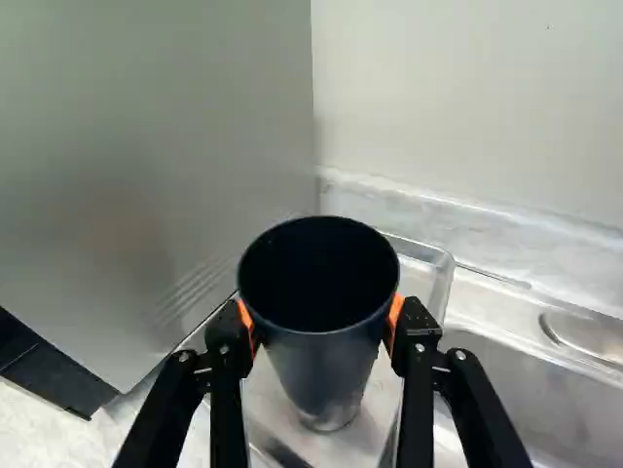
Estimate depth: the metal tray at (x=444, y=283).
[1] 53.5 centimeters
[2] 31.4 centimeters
[2]
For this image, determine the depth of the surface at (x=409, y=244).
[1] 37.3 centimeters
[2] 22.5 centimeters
[1]
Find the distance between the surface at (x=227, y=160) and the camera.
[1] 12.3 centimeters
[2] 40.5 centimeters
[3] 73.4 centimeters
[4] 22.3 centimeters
[4]
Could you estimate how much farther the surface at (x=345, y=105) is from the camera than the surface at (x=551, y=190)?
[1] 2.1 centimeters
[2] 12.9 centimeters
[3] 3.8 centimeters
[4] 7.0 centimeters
[4]
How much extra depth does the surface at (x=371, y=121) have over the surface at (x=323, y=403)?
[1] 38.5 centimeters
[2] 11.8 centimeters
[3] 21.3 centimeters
[3]
